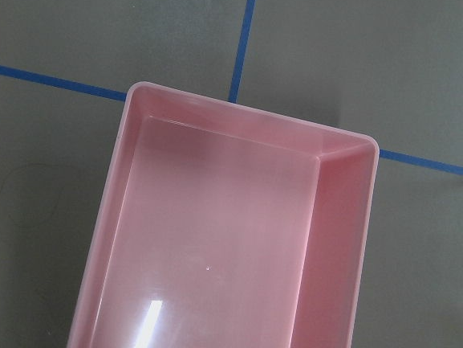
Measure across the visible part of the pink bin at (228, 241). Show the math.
Actual size: about 24.6 cm
Opposite edges: (98, 213), (359, 275)
Size in the image = sqrt((359 - 98)^2 + (275 - 213)^2) = 268 px
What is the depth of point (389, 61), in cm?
48.5
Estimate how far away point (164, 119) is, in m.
0.429
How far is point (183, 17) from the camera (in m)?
0.449
